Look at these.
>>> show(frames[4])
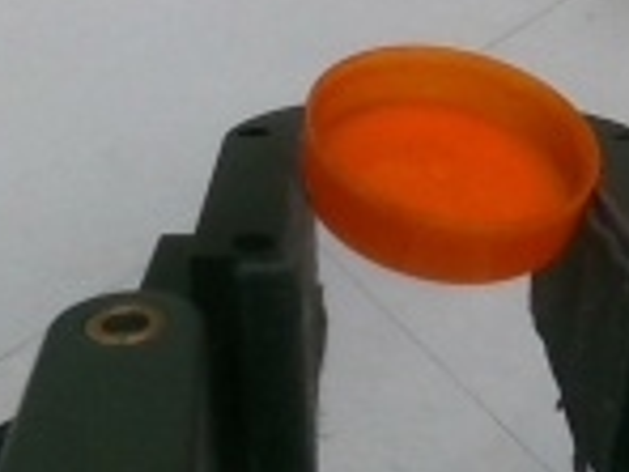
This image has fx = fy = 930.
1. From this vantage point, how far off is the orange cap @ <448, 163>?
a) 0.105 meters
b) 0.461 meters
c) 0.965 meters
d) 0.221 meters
a)
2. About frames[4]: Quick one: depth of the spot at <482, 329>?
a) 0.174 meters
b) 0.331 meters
a)
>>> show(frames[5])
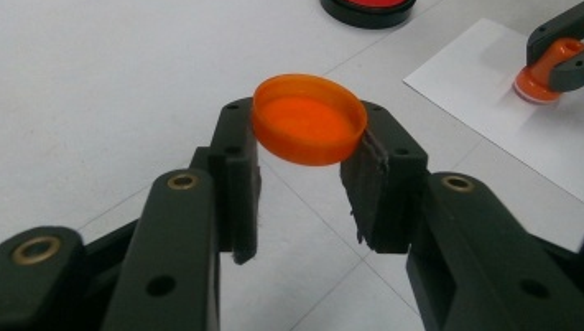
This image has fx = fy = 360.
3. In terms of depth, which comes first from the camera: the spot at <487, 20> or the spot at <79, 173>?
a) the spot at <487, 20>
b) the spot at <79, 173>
b)
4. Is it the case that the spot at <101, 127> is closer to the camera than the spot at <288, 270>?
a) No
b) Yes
a)
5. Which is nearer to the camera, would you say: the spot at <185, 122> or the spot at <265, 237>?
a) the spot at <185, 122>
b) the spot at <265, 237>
b)
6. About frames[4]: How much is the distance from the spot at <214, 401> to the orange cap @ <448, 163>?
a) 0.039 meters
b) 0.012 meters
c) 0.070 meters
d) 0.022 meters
a)
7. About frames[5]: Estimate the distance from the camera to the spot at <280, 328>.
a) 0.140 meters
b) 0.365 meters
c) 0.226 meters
a)
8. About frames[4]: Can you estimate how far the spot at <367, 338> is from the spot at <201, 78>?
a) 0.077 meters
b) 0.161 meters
a)
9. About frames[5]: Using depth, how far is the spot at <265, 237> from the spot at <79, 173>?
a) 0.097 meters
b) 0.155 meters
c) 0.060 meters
a)
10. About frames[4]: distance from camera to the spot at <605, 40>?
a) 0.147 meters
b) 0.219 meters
b)
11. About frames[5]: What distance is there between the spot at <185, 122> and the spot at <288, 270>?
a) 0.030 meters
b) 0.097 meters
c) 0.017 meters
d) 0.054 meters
b)
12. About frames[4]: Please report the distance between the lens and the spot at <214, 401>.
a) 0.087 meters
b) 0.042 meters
a)
